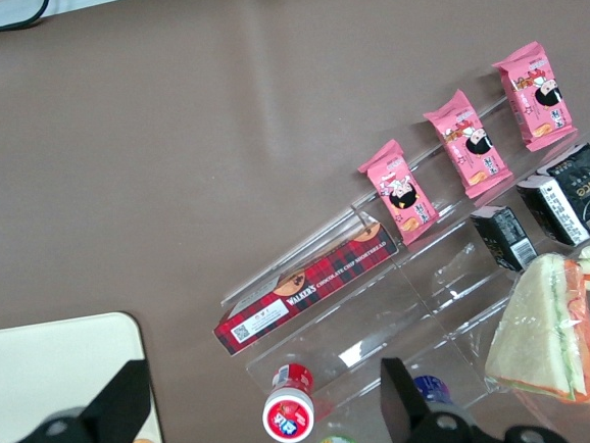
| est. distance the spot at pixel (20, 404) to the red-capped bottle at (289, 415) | 490 millimetres |
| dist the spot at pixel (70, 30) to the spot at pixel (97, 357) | 496 millimetres |
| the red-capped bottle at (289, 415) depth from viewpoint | 411 millimetres |
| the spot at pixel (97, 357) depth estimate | 604 millimetres |
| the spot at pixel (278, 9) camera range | 552 millimetres |
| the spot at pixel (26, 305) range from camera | 611 millimetres |
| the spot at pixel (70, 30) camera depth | 576 millimetres |
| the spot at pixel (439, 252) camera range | 552 millimetres |
